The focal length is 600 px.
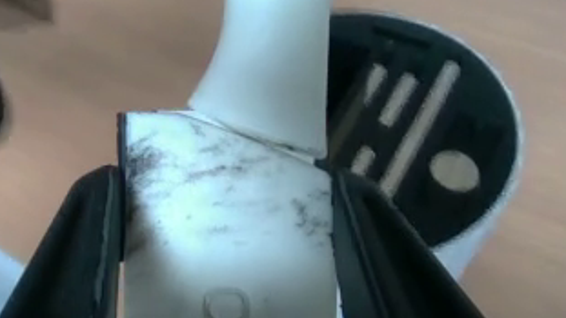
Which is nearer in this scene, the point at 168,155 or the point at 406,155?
the point at 168,155

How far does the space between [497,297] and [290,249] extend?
387 mm

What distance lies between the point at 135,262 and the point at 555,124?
52.0cm

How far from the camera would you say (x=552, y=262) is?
0.484 metres

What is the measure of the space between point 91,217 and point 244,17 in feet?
0.177

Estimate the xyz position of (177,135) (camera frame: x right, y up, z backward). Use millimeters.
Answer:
(-22, 5, -120)

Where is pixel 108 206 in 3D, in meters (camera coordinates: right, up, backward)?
(-0.033, -0.009, -0.107)

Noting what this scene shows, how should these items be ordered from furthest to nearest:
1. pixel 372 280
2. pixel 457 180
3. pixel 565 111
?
pixel 565 111 → pixel 457 180 → pixel 372 280

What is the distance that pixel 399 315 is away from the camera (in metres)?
0.092

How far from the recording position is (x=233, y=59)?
0.126 metres

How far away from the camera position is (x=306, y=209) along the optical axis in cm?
12.2

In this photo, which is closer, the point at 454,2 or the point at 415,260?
the point at 415,260

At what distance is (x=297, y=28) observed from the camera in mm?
128

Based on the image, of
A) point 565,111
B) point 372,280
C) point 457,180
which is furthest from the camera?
point 565,111

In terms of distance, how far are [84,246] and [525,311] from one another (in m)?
0.429

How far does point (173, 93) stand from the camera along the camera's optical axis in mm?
585

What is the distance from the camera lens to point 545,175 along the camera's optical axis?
1.740 feet

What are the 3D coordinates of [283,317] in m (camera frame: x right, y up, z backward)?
(0.000, -0.032, -0.118)

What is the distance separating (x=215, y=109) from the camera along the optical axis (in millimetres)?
123

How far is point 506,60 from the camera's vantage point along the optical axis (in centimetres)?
60.2

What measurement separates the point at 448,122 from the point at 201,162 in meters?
0.197

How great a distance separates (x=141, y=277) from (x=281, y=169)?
36 millimetres

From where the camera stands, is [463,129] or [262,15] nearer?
[262,15]
